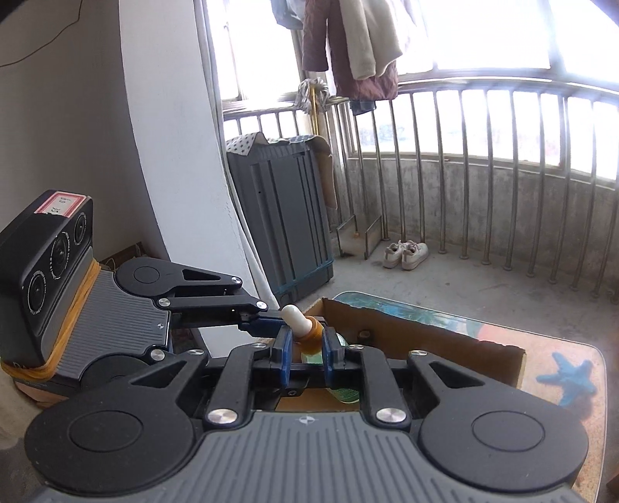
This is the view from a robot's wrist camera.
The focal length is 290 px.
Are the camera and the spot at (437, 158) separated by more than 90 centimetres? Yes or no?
yes
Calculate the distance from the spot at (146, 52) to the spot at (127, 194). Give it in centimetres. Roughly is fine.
Estimated: 67 centimetres.
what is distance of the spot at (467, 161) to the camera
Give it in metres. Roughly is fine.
About 1.34 metres from the camera.
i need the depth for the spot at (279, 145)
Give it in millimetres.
Around 1127 millimetres.
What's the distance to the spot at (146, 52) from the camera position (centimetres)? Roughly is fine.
Its depth is about 61 centimetres.
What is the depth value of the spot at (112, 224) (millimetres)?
1145 millimetres.
